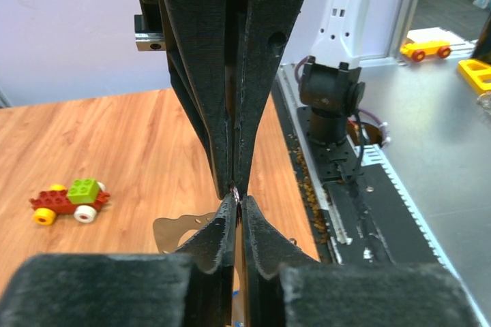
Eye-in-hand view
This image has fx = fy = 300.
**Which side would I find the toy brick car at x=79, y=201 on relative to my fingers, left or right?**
left

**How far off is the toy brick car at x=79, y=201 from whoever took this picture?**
423mm

